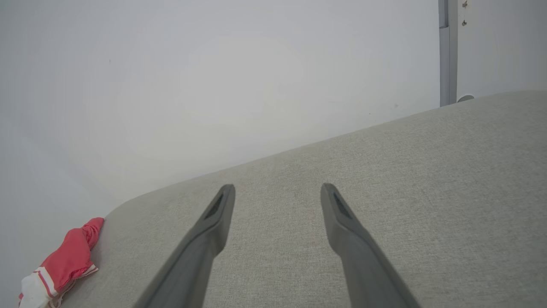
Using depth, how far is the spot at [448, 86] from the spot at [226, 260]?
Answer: 67.8 cm
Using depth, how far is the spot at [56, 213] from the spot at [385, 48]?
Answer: 127.1 cm
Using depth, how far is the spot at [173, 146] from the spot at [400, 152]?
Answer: 64.7 cm
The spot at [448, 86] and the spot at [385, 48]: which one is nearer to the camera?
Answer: the spot at [385, 48]
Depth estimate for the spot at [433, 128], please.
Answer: 32.8 cm
